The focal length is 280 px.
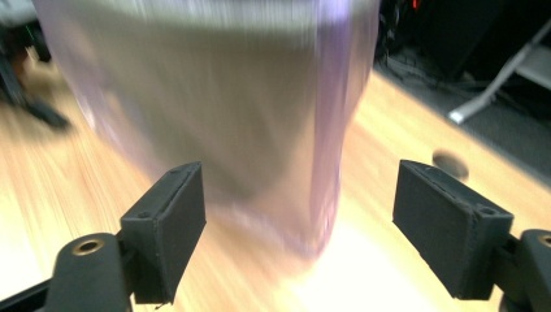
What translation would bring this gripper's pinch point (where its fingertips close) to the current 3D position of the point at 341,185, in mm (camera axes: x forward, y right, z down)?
(214, 68, 27)

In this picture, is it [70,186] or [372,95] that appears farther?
[372,95]

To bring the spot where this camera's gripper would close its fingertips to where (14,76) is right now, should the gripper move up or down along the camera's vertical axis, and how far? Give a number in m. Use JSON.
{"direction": "up", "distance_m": 0.087}

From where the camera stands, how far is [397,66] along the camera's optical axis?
185.3 cm

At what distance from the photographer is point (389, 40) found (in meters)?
1.80

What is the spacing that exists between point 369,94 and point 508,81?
5.907 feet

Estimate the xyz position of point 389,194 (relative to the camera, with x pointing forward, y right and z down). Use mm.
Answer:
(329, 133, 45)

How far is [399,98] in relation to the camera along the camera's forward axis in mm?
462

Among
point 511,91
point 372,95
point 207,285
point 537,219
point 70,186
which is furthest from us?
point 511,91

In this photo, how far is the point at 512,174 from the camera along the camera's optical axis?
38.1cm

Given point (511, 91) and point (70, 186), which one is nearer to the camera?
point (70, 186)

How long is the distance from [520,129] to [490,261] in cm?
205.2

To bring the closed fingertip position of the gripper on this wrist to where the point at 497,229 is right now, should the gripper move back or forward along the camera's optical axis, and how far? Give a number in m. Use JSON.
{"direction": "back", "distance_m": 0.050}

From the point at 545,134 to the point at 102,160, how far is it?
7.069 ft

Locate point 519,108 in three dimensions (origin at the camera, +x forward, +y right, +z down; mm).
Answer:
(1716, 1495, -291)

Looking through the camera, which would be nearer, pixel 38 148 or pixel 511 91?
pixel 38 148

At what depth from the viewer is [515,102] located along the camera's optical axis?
1.73 m

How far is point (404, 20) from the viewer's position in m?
1.81

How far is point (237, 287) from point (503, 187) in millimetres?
358

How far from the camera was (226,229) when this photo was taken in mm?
270

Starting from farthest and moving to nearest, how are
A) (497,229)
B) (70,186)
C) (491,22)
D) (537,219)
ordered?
(491,22), (537,219), (70,186), (497,229)

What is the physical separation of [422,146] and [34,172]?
18.13 inches

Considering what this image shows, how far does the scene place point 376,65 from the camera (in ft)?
5.99

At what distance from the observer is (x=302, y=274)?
0.832ft

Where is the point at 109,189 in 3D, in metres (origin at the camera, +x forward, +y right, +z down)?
(0.279, -0.164, 0.033)

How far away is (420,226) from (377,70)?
189.3 cm

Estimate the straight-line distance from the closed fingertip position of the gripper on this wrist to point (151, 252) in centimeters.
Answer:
6.3
